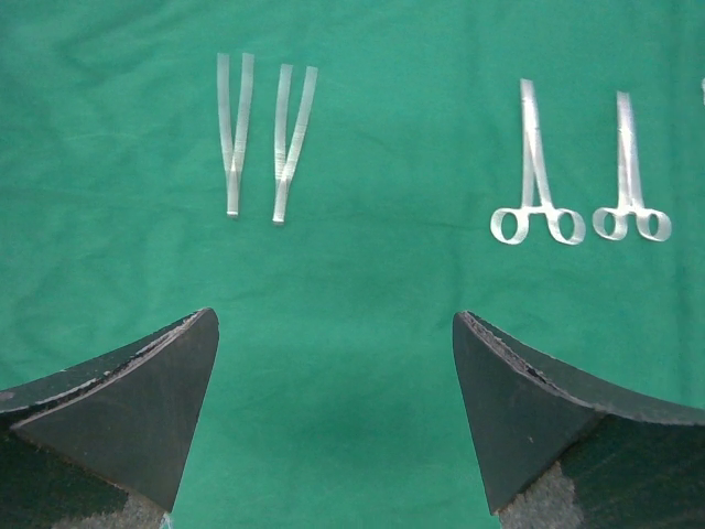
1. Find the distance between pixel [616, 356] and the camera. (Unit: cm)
The depth is 33.4 centimetres.
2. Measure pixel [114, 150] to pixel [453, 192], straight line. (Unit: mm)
roughly 272 millimetres
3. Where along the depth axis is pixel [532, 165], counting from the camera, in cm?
Depth: 35.2 centimetres.
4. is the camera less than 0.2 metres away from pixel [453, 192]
Nope.
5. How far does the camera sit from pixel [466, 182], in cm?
The camera is 34.8 centimetres from pixel [466, 182].
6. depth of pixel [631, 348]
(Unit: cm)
33.5 centimetres from the camera.
